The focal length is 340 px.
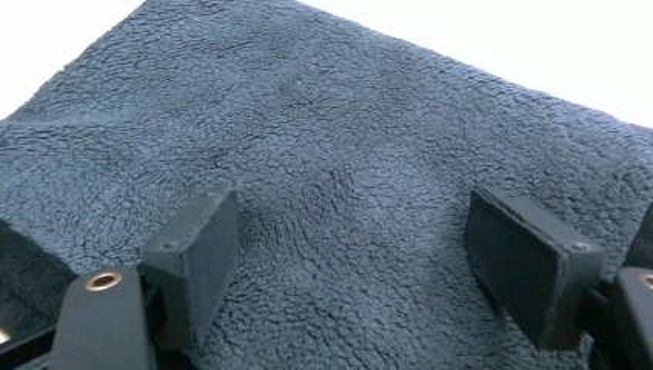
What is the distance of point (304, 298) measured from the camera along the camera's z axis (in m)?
0.085

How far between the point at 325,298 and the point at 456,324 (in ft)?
0.110

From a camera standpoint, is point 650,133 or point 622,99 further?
point 622,99

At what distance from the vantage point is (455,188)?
0.099m

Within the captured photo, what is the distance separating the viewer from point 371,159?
102mm

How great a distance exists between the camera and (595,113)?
103 millimetres

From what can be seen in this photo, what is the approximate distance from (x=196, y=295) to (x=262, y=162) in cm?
4.5

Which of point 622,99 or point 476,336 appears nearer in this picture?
point 476,336

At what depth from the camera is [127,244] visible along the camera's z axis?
0.089 meters

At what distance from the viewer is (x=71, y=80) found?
11.1 centimetres

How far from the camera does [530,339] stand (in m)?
0.068

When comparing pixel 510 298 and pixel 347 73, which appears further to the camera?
pixel 347 73

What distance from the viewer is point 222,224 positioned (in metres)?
0.079

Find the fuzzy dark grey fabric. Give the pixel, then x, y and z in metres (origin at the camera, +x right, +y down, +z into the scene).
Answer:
[347, 178], at (0.006, -0.002, 0.098)

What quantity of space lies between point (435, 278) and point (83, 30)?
0.196 m

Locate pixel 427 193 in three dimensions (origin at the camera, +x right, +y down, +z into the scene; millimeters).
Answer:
(30, 3, 98)

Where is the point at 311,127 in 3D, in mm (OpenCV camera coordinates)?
(-4, -18, 106)

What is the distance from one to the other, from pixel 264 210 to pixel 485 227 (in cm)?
5.9
